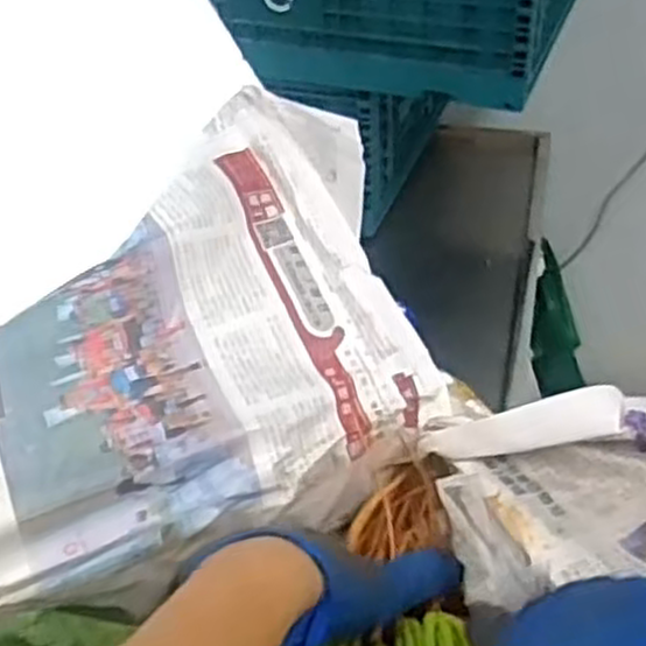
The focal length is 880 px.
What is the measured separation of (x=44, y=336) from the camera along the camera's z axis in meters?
0.47

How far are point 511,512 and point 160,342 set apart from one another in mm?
205

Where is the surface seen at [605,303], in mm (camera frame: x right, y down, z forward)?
(659, -50, 2120)

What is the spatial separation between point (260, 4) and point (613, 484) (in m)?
0.78

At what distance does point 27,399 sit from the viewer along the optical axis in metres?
0.46

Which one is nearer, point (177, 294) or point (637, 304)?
point (177, 294)

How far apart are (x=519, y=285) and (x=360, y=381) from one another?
642 millimetres

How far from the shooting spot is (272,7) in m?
1.02

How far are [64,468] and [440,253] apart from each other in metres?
0.86

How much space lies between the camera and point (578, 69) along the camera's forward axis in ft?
5.35

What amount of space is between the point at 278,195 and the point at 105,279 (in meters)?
0.13

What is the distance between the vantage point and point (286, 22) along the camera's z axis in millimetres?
1027

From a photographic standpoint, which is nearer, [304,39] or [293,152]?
[293,152]

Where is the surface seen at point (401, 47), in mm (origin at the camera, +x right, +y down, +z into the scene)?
(91, -319, 998)

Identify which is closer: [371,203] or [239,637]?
[239,637]

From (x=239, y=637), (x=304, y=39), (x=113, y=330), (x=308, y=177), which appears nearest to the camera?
(x=239, y=637)

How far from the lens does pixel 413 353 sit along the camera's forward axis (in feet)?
1.60

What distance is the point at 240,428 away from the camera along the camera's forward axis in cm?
45.5

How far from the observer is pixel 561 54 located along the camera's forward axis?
1640mm

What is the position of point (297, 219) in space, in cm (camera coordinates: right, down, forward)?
(-1.6, -6.4, 53.4)

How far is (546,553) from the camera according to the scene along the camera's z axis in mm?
407

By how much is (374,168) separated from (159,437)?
76.5cm

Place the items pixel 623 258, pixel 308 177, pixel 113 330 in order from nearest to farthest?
pixel 113 330, pixel 308 177, pixel 623 258
